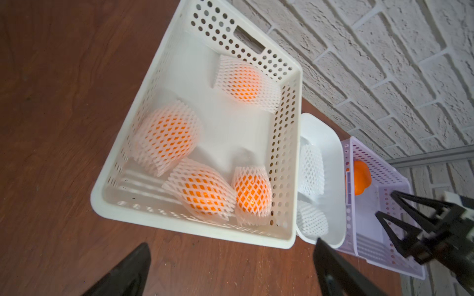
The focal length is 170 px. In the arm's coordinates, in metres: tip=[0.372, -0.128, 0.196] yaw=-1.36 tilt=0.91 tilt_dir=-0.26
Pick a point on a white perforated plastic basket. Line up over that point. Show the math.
White perforated plastic basket: pixel (194, 228)
Spot straight below the gripper: (187, 230)
Gap right in the picture ≈ 0.009 m
Gap up in the picture ≈ 0.002 m
Picture right, in the arm's axes = (cos(yaw), sin(yaw)) = (cos(-1.36), sin(-1.36)) = (0.209, -0.978)
Picture up, in the arm's axes = (-sin(yaw), cos(yaw)) = (0.978, 0.209)
Move = gap right × picture right + gap up × picture up = 0.009 × (0.209, -0.978) + 0.002 × (0.978, 0.209) = (0.004, -0.008) m
Target = tip + move = (0.372, -0.128) + (0.004, -0.008) = (0.376, -0.136) m
Length of the move = √(0.004² + (-0.008)²) = 0.009 m
Lined up to begin with (within 0.02 m)? 0.009 < 0.02, so yes
